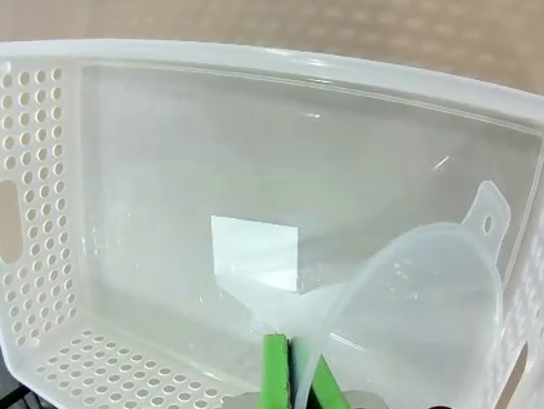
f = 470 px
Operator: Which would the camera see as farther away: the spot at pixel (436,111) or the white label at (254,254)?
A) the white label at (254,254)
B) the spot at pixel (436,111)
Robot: A
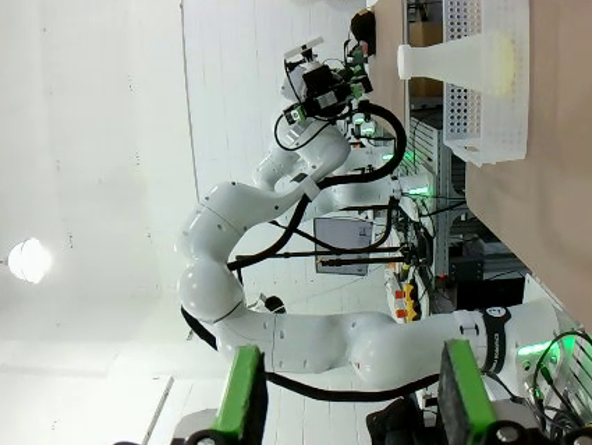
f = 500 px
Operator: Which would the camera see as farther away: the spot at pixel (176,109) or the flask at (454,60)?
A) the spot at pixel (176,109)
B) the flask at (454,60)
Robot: A
